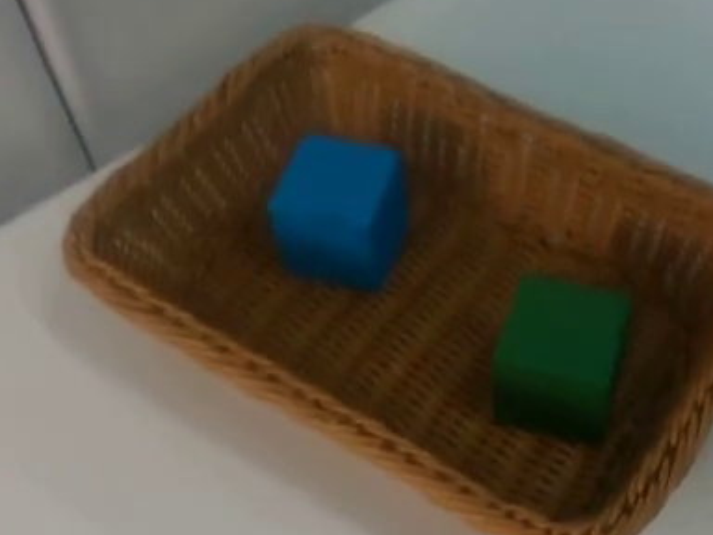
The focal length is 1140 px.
Prompt: If a gripper is opened to exactly fit the blue cube at (338, 201) and then used on the basket at (520, 192), would the opening be too narrow or too wide?
Response: too narrow

Prompt: If the box drawn around the blue cube at (338, 201) is expanded until it covers the green cube at (557, 353) too, which vertical edge of the box stays where it was, the left or right one?
Response: left

Prompt: Is the statement that the blue cube at (338, 201) outsizes the basket at (520, 192) in real life untrue?
Response: yes

